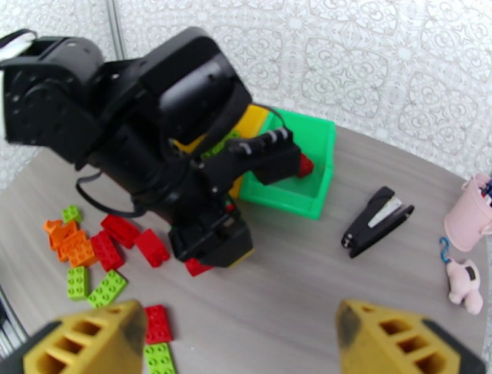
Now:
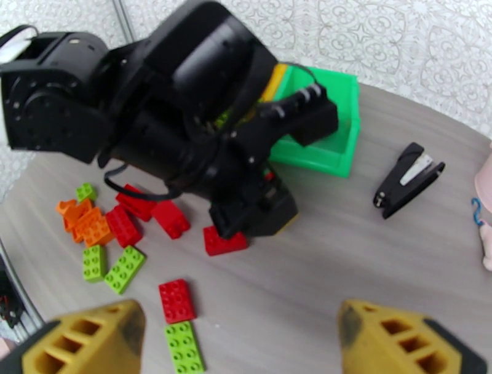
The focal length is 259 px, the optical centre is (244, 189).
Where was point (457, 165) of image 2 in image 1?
[427, 207]
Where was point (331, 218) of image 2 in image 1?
[301, 256]
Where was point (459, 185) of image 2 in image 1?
[427, 225]
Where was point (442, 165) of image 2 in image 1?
[411, 207]
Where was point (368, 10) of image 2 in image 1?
[352, 56]
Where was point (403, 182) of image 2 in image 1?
[371, 224]
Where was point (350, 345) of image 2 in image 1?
on the gripper
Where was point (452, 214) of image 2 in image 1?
[419, 253]
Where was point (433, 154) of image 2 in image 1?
[404, 197]
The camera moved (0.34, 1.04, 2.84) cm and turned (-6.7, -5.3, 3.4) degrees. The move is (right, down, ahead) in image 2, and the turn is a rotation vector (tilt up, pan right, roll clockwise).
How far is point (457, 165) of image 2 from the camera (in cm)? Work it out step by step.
Same point in image 1: (427, 207)
Lens distortion: too large to triangulate
Estimated depth ≈ 32.9 cm
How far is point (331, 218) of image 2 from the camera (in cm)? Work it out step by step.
Same point in image 1: (301, 256)
Lens distortion: too large to triangulate
Estimated depth ≈ 31.4 cm
